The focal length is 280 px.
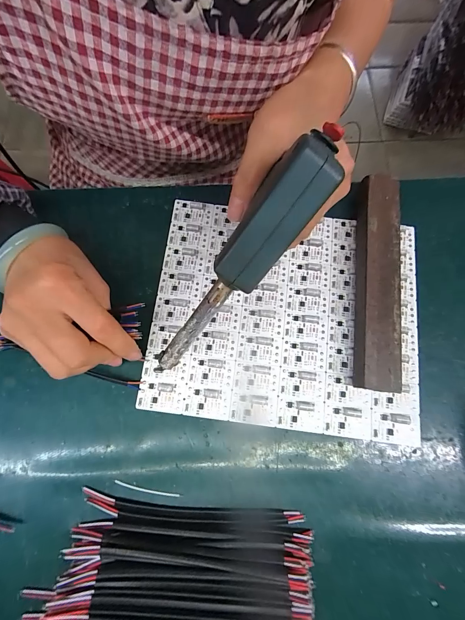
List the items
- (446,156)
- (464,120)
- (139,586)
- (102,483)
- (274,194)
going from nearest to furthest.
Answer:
(274,194) → (139,586) → (102,483) → (464,120) → (446,156)

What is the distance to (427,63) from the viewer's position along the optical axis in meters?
1.175

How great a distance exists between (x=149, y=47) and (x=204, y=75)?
36mm

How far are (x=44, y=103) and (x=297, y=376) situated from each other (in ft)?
0.963

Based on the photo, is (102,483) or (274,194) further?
(102,483)

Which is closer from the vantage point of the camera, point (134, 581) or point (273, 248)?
point (273, 248)

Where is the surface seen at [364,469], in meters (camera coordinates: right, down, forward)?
(0.107, 0.131, 0.225)

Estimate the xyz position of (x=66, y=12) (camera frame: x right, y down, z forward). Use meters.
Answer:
(-0.092, -0.164, 0.158)

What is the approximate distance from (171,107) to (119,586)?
0.345 m

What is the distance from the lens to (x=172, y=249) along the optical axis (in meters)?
0.271

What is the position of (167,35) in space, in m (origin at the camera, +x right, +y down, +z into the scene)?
(-0.039, -0.164, 0.173)

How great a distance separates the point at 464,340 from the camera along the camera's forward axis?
10.28 inches

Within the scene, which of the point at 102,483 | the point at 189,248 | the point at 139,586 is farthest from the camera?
the point at 189,248

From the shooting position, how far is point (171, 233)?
0.275 metres

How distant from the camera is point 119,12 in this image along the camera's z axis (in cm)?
16.1

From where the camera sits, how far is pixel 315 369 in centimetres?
24.5

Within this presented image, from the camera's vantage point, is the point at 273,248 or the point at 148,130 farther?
the point at 148,130

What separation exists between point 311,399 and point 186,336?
126 millimetres

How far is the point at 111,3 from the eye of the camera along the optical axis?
0.516 ft

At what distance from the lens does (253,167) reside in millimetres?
192

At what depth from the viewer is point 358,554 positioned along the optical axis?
20.9 centimetres

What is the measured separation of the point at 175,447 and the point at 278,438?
87 mm

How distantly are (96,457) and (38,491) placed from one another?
0.166 feet
